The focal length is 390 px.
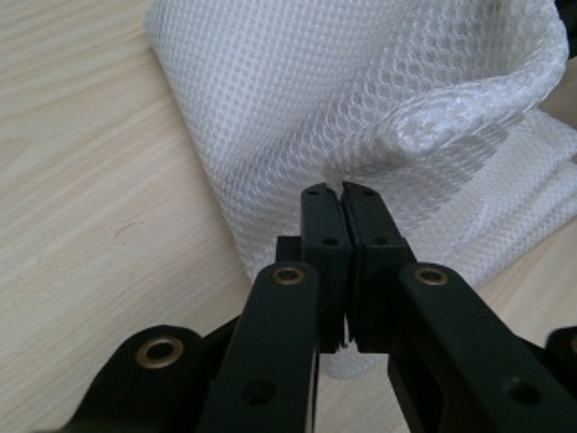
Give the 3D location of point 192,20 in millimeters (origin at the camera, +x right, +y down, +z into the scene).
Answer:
(-44, -89, 180)

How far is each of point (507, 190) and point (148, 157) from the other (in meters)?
0.174

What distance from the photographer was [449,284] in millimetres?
70

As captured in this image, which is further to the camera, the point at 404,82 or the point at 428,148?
the point at 404,82

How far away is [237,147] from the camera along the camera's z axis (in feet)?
0.560

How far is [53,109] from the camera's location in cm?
18.2

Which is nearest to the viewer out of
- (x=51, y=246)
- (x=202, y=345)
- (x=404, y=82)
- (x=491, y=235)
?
(x=202, y=345)

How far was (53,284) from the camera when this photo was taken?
0.152 m

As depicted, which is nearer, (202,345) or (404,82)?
(202,345)

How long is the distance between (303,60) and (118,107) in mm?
90

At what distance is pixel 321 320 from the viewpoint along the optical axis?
0.269 feet

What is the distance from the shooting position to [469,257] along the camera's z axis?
17.8cm

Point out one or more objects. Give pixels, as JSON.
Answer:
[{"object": "mesh", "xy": [361, 109]}]

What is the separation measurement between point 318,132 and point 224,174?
0.177 ft

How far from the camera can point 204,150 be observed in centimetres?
17.4

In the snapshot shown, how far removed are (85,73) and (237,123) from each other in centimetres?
8.3

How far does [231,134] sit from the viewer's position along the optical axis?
172 millimetres

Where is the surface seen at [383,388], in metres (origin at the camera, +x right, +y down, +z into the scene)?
(0.038, 0.069, 0.154)
